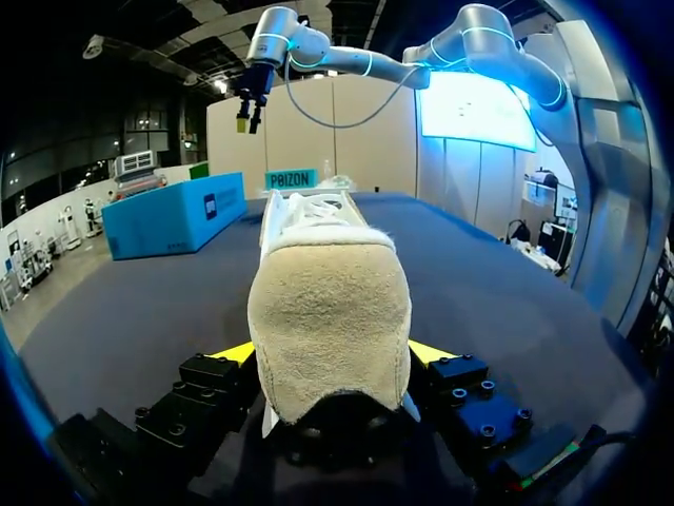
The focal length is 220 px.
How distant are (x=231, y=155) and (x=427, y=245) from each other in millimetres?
2615

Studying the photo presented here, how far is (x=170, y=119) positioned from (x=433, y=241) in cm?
765.6

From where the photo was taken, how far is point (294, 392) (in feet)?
0.216

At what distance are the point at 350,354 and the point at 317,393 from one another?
0.018 m

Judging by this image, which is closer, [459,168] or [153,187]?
[459,168]

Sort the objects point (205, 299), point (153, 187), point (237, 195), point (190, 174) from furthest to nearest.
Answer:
1. point (190, 174)
2. point (153, 187)
3. point (237, 195)
4. point (205, 299)

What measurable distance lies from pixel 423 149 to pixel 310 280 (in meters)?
2.262

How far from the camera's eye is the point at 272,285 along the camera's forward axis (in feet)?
0.222

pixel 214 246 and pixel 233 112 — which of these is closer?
pixel 214 246

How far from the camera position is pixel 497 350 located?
0.474 feet

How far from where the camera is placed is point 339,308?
6.7cm

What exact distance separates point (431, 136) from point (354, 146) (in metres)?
0.755

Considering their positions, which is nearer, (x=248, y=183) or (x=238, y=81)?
(x=238, y=81)

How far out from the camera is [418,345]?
0.104 meters

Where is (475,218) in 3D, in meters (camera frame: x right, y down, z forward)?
(1.613, -0.454, 2.169)

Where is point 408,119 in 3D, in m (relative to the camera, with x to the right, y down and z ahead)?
(0.703, -1.336, 1.766)

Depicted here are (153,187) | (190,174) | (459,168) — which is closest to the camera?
(459,168)

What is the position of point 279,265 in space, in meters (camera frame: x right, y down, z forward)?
(-0.017, 0.002, 0.069)

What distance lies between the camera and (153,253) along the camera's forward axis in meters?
0.363

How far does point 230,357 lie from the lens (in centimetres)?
8.8

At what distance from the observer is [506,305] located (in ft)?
0.653

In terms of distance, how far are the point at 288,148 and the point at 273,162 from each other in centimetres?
23.8

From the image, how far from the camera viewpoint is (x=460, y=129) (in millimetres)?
1414
